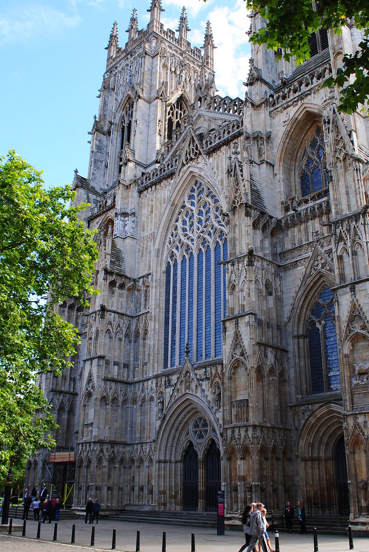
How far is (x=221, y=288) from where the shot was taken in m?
26.9

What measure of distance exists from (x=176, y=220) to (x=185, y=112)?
1508 centimetres

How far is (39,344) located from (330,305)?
1131cm

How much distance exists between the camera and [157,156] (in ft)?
120

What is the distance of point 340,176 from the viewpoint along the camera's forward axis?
20.5m

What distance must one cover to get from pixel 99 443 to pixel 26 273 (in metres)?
13.3

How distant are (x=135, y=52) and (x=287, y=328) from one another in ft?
104

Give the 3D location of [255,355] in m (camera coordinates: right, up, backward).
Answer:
(2.74, -3.07, -21.48)

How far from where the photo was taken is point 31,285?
18069 mm

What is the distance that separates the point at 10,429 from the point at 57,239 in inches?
241

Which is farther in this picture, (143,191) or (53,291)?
(143,191)

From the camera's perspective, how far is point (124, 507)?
2817cm

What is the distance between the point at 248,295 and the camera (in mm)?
22442

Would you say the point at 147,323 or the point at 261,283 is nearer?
the point at 261,283

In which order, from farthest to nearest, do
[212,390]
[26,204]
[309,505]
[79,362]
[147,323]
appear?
[79,362]
[147,323]
[212,390]
[309,505]
[26,204]

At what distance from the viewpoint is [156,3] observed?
149ft

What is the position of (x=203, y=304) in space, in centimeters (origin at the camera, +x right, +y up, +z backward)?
(98, -142, -2781)

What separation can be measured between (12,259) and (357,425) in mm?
11848

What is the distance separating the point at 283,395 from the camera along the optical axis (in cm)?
2213

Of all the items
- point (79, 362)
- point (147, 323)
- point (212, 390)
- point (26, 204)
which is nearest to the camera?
point (26, 204)

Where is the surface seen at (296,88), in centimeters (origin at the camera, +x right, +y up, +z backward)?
(542, 909, -2632)

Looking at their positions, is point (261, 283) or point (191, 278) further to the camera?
point (191, 278)

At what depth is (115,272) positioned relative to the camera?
3166cm
